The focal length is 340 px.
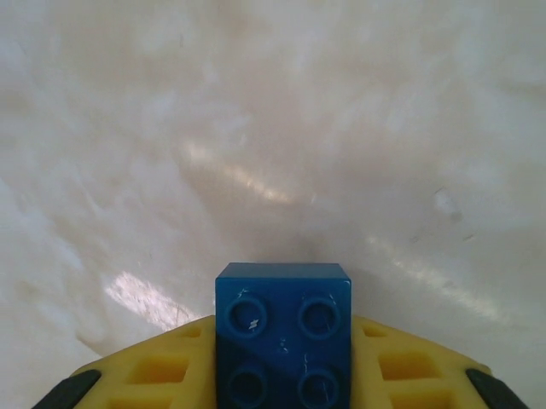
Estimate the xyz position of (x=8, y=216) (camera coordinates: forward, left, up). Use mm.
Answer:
(138, 110, -4)

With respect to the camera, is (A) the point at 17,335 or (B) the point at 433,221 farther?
(A) the point at 17,335

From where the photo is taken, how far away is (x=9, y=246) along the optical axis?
138mm

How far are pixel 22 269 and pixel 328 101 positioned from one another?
140mm

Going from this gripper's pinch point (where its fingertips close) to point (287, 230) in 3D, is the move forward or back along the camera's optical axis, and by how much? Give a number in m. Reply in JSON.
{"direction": "forward", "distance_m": 0.028}

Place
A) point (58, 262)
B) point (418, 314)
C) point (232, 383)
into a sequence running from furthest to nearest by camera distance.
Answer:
point (58, 262), point (418, 314), point (232, 383)

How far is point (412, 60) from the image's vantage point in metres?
0.117

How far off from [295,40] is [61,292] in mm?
134

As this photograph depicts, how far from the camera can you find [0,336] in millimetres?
137

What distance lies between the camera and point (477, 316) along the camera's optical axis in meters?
0.112

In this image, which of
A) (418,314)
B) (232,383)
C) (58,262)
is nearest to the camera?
(232,383)

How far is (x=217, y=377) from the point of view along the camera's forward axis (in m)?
0.065

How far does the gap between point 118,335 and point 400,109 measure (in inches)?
5.33

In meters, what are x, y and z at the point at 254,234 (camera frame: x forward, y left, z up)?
(0.123, 0.007, -0.010)

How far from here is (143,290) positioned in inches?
5.08

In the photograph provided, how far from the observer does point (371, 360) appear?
0.222ft

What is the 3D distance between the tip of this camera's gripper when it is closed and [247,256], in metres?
0.036

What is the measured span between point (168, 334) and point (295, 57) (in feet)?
0.333

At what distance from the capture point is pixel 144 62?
132 millimetres

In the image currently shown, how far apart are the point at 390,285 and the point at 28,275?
14.3cm

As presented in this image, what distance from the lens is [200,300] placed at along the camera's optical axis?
12.6 centimetres

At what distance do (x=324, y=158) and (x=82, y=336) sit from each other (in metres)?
0.117

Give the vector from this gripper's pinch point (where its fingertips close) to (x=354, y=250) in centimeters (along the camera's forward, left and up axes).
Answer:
(2.5, -2.8, 2.0)

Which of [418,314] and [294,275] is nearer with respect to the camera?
[294,275]

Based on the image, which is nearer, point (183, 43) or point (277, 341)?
point (277, 341)

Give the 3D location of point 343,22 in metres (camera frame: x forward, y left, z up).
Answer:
(0.121, -0.025, 0.067)

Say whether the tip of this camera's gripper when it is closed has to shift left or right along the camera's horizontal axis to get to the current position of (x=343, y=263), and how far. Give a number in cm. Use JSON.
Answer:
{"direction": "right", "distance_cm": 2.4}
